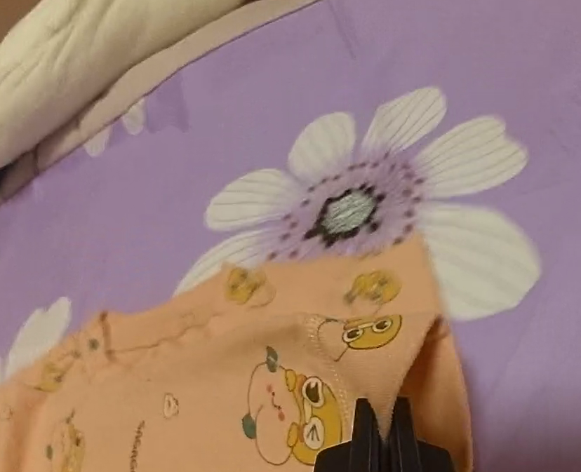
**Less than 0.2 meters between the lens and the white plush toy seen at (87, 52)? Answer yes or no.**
No

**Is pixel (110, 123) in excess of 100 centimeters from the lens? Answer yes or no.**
No

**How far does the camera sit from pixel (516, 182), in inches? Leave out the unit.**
9

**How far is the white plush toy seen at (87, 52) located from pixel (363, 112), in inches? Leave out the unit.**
15

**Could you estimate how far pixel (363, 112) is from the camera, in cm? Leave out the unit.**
34

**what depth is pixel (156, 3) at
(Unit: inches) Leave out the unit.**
20

